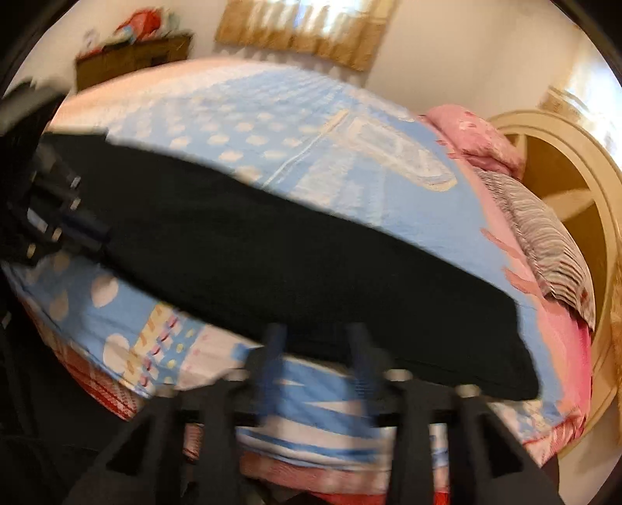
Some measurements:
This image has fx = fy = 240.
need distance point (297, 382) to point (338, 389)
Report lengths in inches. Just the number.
0.9
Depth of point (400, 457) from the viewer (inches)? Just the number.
1.6
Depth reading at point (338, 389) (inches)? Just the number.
4.8
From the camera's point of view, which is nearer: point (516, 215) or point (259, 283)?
point (259, 283)
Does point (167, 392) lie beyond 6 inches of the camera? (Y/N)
N
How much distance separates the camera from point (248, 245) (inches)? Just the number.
7.2
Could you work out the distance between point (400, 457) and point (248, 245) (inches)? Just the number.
6.7
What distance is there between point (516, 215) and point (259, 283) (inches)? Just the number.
27.1
